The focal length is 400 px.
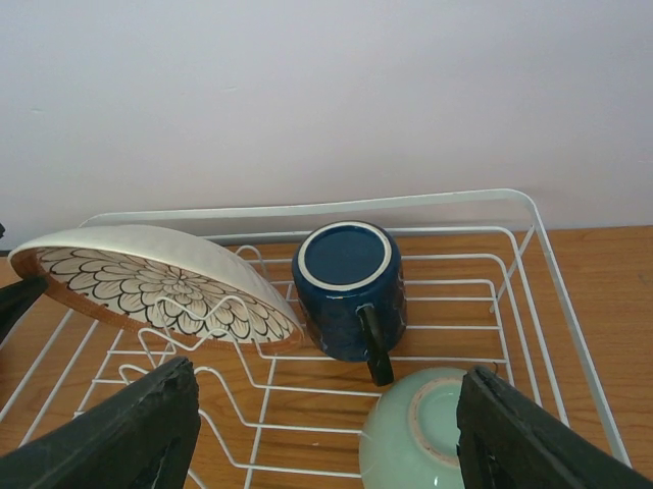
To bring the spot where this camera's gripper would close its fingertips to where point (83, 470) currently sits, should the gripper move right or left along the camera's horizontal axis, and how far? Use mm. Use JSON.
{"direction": "left", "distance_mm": 35}

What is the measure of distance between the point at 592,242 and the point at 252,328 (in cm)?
35.0

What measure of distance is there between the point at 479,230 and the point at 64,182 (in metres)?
0.481

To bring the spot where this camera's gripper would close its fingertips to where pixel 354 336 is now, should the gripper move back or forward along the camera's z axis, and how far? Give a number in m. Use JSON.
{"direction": "forward", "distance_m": 0.204}

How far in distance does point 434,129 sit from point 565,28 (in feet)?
0.390

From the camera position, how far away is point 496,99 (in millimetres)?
332

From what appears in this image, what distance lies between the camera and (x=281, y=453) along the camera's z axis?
1.027 ft

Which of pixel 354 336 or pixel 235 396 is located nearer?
pixel 354 336

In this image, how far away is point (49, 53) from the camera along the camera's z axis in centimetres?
35.2

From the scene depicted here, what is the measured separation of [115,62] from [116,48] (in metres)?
0.014

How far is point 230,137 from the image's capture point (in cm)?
39.3

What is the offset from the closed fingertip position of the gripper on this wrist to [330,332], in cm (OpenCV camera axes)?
(0.1, 3.5, 20.6)

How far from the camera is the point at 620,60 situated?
0.979 ft

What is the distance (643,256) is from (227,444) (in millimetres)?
422

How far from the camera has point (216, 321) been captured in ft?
1.185

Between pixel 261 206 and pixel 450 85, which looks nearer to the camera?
pixel 450 85

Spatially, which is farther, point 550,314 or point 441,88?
point 550,314

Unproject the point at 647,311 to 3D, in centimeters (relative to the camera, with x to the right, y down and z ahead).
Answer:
(28.0, 6.0, 34.4)

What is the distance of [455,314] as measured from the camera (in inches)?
14.71

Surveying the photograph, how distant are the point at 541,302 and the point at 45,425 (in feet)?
1.557

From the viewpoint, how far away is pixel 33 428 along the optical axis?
0.348 meters

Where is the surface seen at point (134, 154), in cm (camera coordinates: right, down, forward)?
(-20.5, -9.4, 42.4)

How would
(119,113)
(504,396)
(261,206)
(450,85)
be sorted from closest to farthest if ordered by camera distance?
(504,396) → (450,85) → (119,113) → (261,206)

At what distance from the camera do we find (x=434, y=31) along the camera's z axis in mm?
300

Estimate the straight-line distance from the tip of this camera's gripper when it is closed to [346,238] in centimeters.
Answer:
22.0

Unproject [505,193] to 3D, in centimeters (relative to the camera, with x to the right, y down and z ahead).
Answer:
(13.9, -3.8, 30.8)

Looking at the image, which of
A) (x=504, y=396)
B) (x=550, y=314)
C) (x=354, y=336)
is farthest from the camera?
(x=550, y=314)
